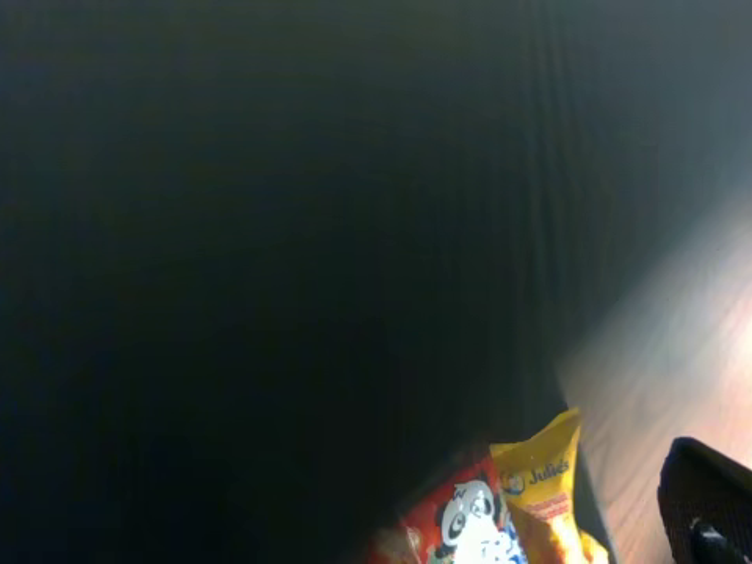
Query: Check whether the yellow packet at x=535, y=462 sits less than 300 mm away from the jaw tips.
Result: yes
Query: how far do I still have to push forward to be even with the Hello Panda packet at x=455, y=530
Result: Something like 67 mm.
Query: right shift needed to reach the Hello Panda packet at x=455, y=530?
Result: yes
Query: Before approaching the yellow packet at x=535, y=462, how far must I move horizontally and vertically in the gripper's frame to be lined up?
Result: The gripper should go 56 mm right and 116 mm down.
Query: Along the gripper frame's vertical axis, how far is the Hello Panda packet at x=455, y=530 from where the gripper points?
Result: Move the gripper 105 mm down.
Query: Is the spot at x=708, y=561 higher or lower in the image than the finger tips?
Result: The spot at x=708, y=561 is lower in the image.
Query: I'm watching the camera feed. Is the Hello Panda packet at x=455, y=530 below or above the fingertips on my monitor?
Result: In the 2D image, the Hello Panda packet at x=455, y=530 is below the fingertips.
